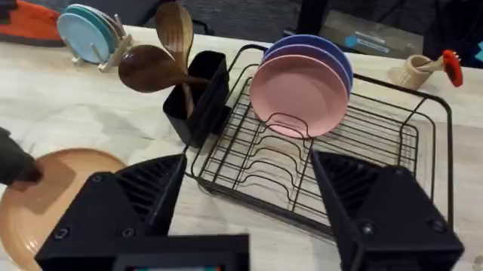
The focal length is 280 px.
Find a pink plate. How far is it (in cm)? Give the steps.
Position in the image: (297, 89)
Opposite edges: (250, 96), (347, 96)
Size in the image = 347 - 250 = 97 px
Actual size ~ 17.4 cm
Depth = focal length * actual size / size in the image = 280 * 17.4 / 97 = 50.2 cm
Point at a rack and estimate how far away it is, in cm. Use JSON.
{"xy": [252, 162], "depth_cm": 50.1}
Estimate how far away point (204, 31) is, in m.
1.93
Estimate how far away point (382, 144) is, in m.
0.55
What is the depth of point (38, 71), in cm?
63.5
